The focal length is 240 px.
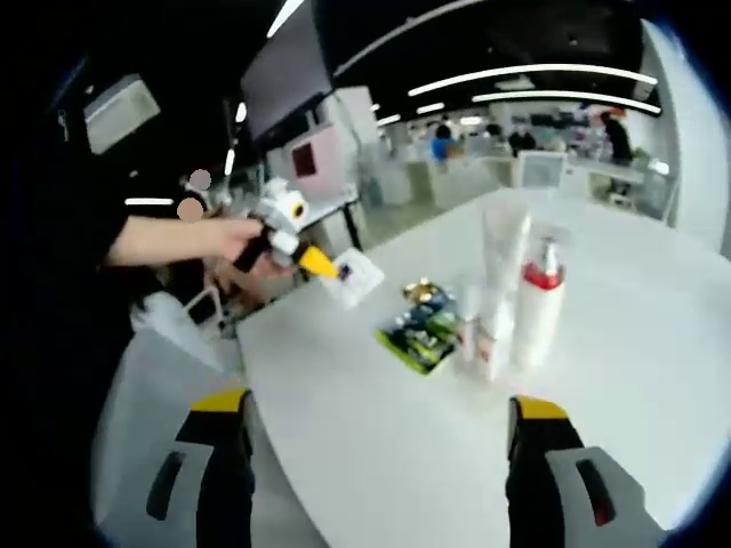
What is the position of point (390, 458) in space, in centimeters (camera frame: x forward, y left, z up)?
(19.8, -1.0, -17.3)

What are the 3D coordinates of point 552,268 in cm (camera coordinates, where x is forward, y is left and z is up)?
(18.0, -15.6, 1.5)

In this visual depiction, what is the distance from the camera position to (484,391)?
238 millimetres

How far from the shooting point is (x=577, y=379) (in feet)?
0.653

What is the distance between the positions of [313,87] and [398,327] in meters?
0.568

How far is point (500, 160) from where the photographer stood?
202.7 cm

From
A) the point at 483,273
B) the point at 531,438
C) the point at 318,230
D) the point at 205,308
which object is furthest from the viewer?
the point at 318,230

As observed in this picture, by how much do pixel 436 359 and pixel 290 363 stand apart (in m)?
0.221

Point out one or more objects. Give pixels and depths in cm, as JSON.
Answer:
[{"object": "small white packet", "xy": [356, 279], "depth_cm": 30.6}, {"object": "counter", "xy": [377, 421], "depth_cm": 23.9}, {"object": "red cap", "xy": [545, 277], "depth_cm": 18.4}, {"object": "tall white tube", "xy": [504, 244], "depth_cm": 21.2}]

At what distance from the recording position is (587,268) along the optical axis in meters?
0.354

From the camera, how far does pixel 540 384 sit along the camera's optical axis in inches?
8.55

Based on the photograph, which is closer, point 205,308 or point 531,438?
point 531,438

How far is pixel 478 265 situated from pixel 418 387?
0.968ft

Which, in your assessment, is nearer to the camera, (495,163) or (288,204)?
(288,204)

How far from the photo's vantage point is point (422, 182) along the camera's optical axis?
132.32 inches

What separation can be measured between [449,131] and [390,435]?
473.7cm

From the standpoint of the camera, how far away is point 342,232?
2043mm

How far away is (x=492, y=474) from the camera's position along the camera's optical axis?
0.507ft
